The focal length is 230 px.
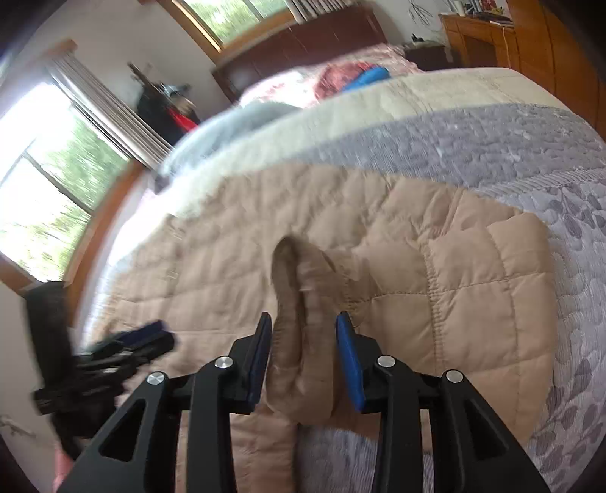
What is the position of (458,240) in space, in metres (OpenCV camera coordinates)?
(0.110, -0.013, 0.137)

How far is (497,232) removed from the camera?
0.122m

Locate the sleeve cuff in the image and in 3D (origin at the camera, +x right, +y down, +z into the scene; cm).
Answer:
[303, 341], at (0.0, 4.4, 11.8)

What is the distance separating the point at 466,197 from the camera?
0.154m

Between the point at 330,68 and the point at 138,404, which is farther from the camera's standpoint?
the point at 330,68

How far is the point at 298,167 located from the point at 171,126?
2.258 m

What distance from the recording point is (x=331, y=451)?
0.121 m

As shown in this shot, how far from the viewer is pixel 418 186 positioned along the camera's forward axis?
0.186 metres

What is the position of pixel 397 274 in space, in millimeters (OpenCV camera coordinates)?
(65, 11, 149)

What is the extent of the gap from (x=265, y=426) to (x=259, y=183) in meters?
0.275

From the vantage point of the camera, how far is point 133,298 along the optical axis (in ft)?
1.154

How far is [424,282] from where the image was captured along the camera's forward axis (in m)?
0.138

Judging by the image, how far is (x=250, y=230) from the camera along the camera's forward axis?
255mm

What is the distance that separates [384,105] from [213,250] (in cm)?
33.3

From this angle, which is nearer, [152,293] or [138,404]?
[138,404]

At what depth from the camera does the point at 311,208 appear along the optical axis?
0.220 m

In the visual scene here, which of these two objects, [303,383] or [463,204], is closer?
[303,383]

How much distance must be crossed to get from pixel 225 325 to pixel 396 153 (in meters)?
0.254
